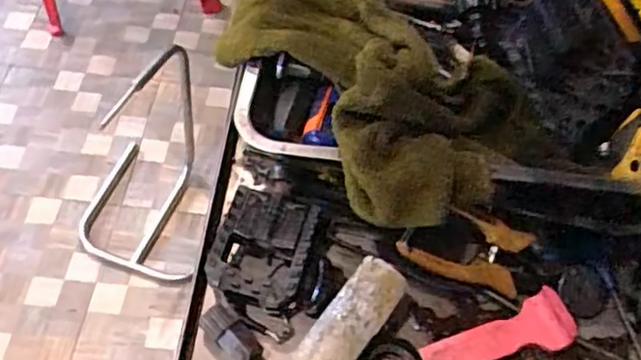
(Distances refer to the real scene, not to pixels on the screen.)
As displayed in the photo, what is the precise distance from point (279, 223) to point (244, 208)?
0.109ft

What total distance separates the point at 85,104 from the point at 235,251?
4.642 ft

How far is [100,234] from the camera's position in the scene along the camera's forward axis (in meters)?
1.57

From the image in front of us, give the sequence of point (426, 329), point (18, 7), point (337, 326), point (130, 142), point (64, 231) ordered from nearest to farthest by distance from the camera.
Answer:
1. point (337, 326)
2. point (426, 329)
3. point (64, 231)
4. point (130, 142)
5. point (18, 7)

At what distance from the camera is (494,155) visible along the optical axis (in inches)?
20.02

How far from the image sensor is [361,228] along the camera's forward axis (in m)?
0.56

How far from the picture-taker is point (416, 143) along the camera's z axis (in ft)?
1.61

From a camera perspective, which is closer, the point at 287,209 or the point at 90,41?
the point at 287,209

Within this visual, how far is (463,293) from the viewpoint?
53.8 centimetres

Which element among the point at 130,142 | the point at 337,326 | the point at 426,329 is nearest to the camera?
the point at 337,326

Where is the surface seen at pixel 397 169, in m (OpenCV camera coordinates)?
(0.055, -0.007, 0.478)

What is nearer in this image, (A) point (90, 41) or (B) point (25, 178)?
(B) point (25, 178)

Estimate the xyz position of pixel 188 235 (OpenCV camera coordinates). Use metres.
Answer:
(-0.312, 0.132, 1.598)

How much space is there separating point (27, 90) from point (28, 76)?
50mm

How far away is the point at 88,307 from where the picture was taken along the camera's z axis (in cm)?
145.3

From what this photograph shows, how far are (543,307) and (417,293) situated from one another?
99 millimetres

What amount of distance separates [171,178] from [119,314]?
1.203 feet

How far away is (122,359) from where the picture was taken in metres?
1.41

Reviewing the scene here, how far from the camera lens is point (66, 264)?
4.982 ft

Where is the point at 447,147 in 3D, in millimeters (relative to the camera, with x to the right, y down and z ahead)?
(95, -24, 499)

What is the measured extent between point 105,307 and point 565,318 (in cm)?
117.1

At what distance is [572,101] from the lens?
0.36 m

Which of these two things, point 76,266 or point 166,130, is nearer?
point 76,266
